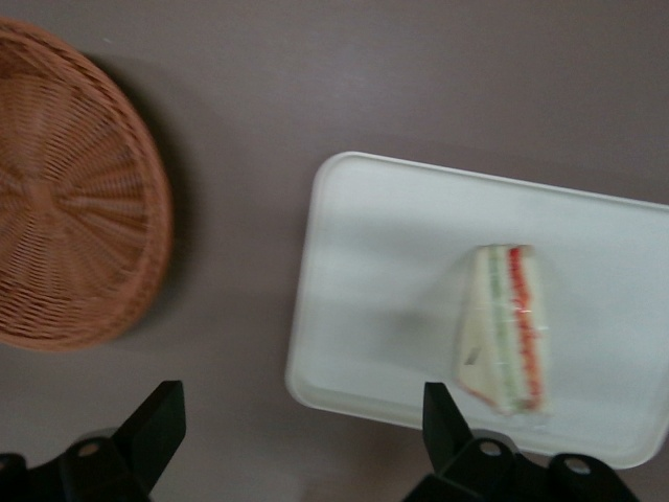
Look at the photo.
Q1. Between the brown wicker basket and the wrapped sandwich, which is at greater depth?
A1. the brown wicker basket

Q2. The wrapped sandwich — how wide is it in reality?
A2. ~7.8 cm

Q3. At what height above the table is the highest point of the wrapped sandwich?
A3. ~9.1 cm

